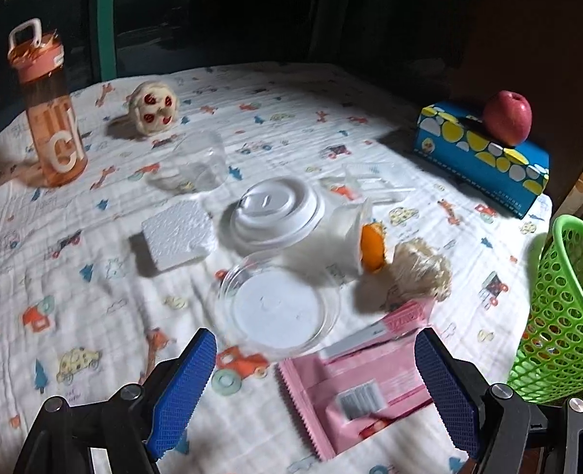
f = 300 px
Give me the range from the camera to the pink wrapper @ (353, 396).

17.5 centimeters.

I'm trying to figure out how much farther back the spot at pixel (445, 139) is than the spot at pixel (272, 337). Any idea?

17.9 centimeters.

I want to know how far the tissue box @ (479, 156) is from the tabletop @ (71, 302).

53.4 centimeters.

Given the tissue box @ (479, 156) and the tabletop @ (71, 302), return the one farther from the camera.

The tissue box.

